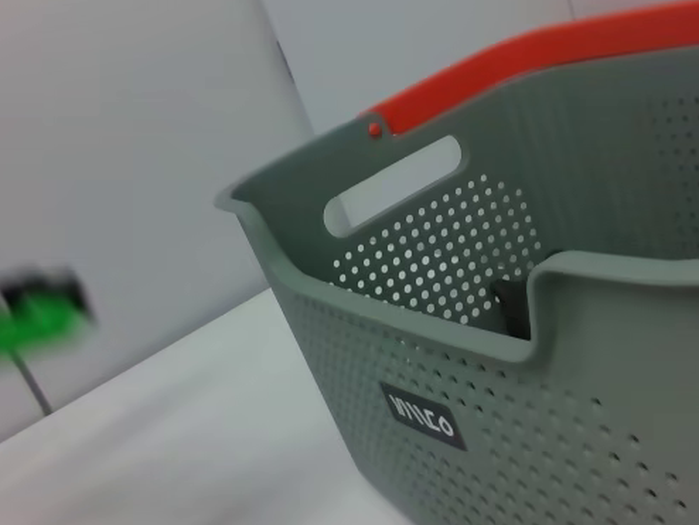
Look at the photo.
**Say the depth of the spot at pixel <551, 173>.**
about 22.9 inches

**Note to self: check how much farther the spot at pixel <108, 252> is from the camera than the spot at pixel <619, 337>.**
about 24.0 inches

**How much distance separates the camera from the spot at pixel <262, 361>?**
about 29.5 inches

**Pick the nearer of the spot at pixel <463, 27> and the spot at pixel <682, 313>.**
the spot at pixel <682, 313>

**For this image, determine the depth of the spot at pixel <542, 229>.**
about 23.5 inches

